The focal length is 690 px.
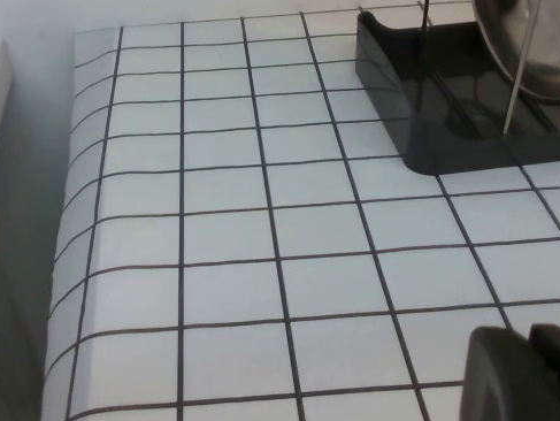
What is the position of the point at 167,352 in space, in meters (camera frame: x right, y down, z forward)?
(-0.053, 0.067, 0.324)

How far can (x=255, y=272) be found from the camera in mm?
363

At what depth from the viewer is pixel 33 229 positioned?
69.0 cm

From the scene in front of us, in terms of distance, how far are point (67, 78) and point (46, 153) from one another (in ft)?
0.27

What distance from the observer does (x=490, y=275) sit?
0.36 m

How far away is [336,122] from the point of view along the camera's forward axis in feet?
1.53

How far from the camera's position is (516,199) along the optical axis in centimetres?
40.6

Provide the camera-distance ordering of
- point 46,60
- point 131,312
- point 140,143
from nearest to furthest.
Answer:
point 131,312 < point 140,143 < point 46,60

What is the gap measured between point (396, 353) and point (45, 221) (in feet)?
1.53

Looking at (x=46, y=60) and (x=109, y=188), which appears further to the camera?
(x=46, y=60)

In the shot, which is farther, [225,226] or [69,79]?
[69,79]

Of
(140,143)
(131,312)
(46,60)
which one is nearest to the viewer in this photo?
(131,312)

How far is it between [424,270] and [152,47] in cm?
30.0

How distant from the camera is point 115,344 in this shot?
0.33 m

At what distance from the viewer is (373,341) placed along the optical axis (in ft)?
1.08

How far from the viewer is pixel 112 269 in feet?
1.20

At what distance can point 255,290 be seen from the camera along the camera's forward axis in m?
0.35

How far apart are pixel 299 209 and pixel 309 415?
0.13 m

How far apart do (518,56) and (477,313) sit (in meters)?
0.20

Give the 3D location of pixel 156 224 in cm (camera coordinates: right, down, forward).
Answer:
(-7.0, 0.8, 39.0)

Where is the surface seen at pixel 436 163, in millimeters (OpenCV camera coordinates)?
(92, -28, 416)

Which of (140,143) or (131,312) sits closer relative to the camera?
(131,312)

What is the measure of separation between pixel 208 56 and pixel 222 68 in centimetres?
2.1
